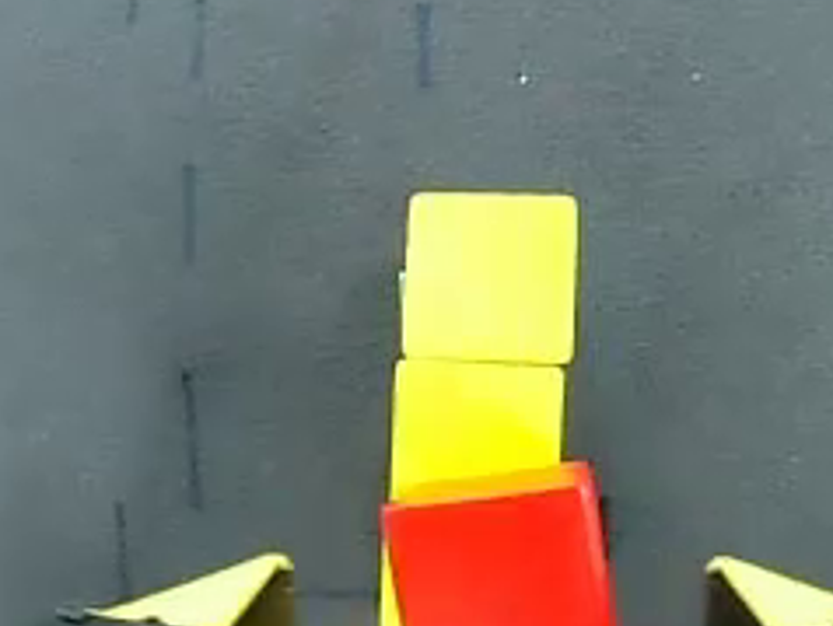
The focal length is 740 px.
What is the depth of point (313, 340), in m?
0.22
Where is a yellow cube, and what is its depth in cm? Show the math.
Location: (488, 295)
Edge pixels: (408, 273), (576, 282)
Size in pixels = sqrt((576 - 408)**2 + (282 - 273)**2) = 168 px
Physical size ~ 3.0 cm
Distance = focal length * physical size / size in pixels = 740 * 3.0 / 168 = 13.2 cm
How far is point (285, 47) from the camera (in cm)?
23.7
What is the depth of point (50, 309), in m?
0.24
